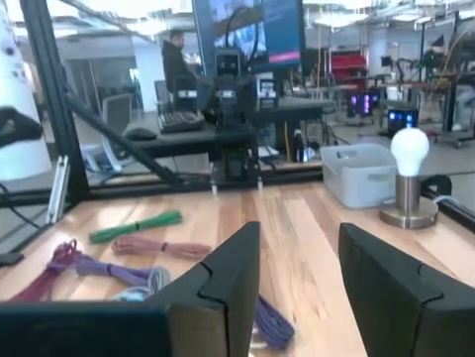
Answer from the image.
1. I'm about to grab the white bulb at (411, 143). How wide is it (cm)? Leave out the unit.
5.4
